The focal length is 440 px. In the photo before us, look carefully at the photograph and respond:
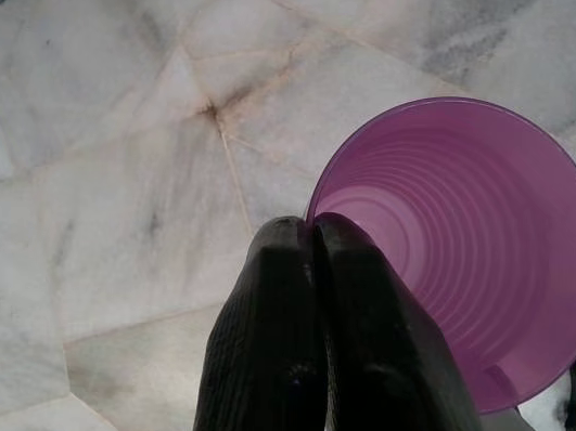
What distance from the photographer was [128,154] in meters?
0.76

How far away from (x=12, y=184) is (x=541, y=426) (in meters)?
0.95

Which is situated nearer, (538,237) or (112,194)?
(538,237)

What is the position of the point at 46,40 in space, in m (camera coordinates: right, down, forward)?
(-0.470, -0.341, 0.826)

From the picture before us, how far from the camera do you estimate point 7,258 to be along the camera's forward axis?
0.79m

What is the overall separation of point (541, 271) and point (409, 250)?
0.05 m

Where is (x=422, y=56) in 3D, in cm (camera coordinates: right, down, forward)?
(21.3, -25.1, 69.1)

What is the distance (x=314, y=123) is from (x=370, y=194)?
0.56 m

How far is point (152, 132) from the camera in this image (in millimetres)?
757

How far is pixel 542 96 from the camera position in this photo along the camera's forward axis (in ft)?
2.16

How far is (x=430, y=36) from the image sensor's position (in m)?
0.69

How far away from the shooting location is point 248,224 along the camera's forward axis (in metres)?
0.71

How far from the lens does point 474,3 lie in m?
0.69

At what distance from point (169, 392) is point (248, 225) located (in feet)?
0.97

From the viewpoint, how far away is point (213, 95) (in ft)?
2.44

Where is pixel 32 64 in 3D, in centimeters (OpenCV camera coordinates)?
(-49.6, -29.4, 82.5)

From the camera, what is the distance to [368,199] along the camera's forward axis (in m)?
0.16

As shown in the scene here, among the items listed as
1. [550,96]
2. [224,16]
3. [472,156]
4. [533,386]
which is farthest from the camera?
[224,16]

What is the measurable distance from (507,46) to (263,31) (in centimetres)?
38.8

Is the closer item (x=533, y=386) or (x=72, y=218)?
(x=533, y=386)

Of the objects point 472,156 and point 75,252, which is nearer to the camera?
point 472,156

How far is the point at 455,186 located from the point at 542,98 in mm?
630

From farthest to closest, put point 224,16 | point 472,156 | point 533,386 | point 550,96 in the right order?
point 224,16, point 550,96, point 472,156, point 533,386
